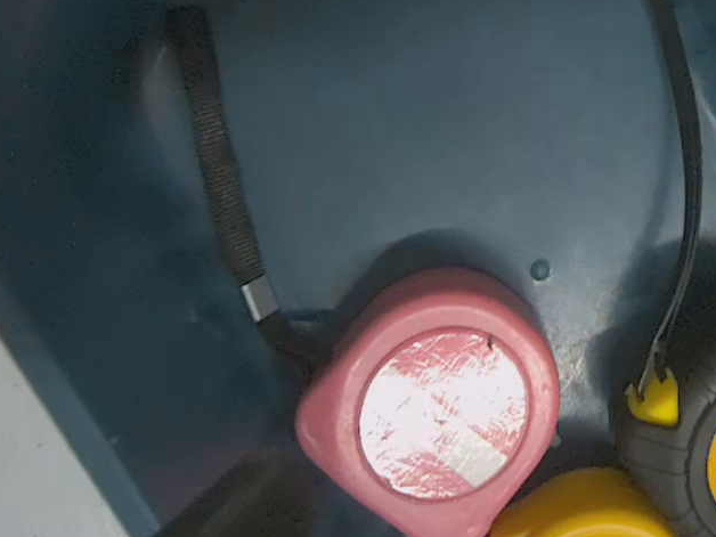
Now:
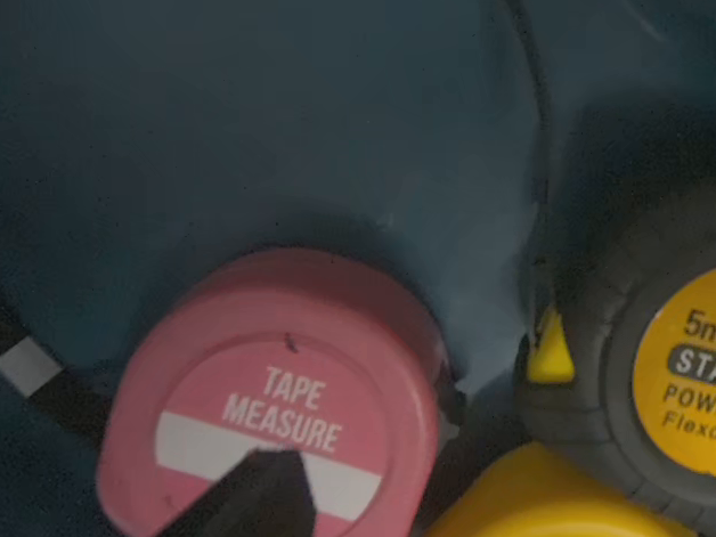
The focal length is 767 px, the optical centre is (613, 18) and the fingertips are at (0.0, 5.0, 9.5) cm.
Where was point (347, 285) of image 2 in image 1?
[527, 312]
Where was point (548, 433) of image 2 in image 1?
[637, 458]
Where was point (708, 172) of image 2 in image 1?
out of view
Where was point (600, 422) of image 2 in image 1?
[682, 459]
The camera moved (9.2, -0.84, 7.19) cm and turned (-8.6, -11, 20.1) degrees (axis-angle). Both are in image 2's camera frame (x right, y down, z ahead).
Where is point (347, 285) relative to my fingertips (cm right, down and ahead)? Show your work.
Match in image 1: (527, 312)
Lens distortion: small
With the camera's turn undone = (527, 312) rotated by (8.6, 11, -20.1) degrees = (756, 176)
Shift in x = 756 − 347 = 409 px
Pixels from centre = 756 − 613 = 143 px
Depth = (focal length × move right − pixels from centre × move ahead) ÷ shift = (767 × 9.2 − 143 × 7.19) ÷ 409 = (7056.4 − 1028.17) ÷ 409 = 6028.23 ÷ 409 = 14.7 cm
Right of the camera ≈ -5.1 cm
Down from the camera ≈ 4.8 cm
Offset = (right, down, depth) − fingertips = (-5.1, 4.8, 14.7) − (0.0, 5.0, 9.5) = (-5.1, -0.2, 5.2) cm
Between the fingers? no
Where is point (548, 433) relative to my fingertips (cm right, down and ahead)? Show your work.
Match in image 1: (637, 458)
Lens distortion: small
With the camera's turn undone = (637, 458) rotated by (8.6, 11, -20.1) degrees = (906, 274)
Shift in x = 906 − 548 = 358 px
Pixels from centre = 906 − 613 = 293 px
Depth = (focal length × move right − pixels from centre × move ahead) ÷ shift = (767 × 9.2 − 293 × 7.19) ÷ 358 = (7056.4 − 2106.67) ÷ 358 = 4949.73 ÷ 358 = 13.8 cm
Right of the camera ≈ -1.2 cm
Down from the camera ≈ 7.0 cm
Offset = (right, down, depth) − fingertips = (-1.2, 7.0, 13.8) − (0.0, 5.0, 9.5) = (-1.2, 2.0, 4.3) cm
Between the fingers? no
